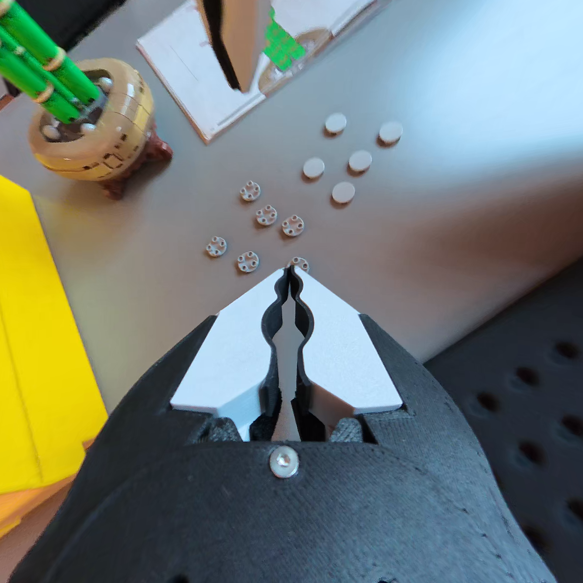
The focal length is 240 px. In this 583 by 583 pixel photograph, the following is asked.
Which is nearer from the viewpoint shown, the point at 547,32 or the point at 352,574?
the point at 352,574

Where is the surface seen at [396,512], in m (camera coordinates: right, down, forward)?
(0.019, 0.039, 0.043)

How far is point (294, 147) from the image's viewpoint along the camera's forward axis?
0.195 metres

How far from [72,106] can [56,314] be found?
154mm

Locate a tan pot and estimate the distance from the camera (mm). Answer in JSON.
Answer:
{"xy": [95, 148], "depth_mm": 171}

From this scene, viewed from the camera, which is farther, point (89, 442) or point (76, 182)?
point (76, 182)

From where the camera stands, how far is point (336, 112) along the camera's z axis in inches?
7.59

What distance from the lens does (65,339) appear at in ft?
0.610

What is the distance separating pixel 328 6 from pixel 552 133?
205mm

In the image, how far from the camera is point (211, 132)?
215mm

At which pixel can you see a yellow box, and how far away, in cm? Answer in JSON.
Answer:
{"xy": [31, 315], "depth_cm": 17.5}

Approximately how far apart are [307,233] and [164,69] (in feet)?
0.793

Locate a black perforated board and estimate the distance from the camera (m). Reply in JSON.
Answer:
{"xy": [520, 410], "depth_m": 0.112}

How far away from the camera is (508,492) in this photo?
0.106 meters

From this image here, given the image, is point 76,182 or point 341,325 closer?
point 341,325

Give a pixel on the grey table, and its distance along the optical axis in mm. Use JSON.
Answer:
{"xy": [442, 221], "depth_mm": 157}

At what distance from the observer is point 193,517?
4.3 centimetres

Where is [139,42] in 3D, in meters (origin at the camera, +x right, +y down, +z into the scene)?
(-0.165, -0.270, 0.265)

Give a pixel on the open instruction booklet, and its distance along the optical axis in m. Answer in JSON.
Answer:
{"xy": [195, 79], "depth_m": 0.236}

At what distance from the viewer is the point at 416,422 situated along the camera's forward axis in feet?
0.198

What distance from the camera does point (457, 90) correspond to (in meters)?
0.174

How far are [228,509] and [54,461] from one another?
0.160 meters
